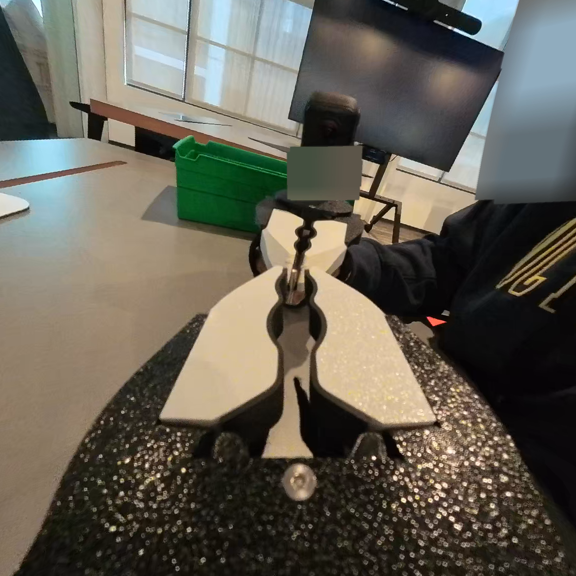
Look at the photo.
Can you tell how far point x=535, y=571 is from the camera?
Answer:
Approximately 0.039 m
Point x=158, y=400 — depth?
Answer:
Approximately 0.068 m
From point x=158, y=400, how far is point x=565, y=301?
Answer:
Approximately 0.254 m
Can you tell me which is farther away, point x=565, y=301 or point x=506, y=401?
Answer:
Point x=506, y=401
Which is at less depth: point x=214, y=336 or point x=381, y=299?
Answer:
Point x=214, y=336
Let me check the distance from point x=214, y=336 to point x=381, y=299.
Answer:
Approximately 0.293 m
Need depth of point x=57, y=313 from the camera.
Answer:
Approximately 0.215 m
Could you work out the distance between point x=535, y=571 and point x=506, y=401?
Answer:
Approximately 0.253 m
